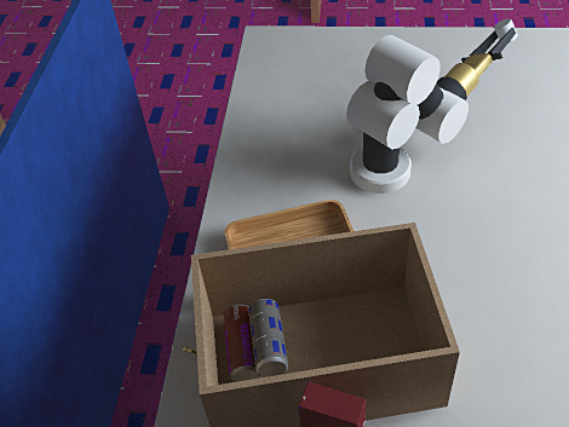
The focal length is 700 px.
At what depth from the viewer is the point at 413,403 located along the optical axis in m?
1.103

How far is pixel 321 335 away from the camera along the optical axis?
1.237 metres

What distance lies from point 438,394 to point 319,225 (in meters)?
0.451

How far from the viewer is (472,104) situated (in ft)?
5.400

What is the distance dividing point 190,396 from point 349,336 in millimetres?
291

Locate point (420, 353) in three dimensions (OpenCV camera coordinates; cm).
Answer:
(19.9, 20.5, 100.8)

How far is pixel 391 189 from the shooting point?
145.8cm

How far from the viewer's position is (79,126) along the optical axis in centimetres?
173.2

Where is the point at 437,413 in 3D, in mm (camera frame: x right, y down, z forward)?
(250, 326, 1122)

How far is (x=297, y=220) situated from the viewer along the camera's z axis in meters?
1.429

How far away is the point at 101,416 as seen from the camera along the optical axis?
6.203ft

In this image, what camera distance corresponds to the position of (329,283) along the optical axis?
1.257 metres

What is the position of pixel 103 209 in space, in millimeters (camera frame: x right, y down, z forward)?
(-479, -9, 1893)

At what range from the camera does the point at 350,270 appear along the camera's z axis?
4.057ft

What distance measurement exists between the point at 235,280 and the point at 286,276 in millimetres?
89

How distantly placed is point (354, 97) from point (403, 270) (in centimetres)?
36.0
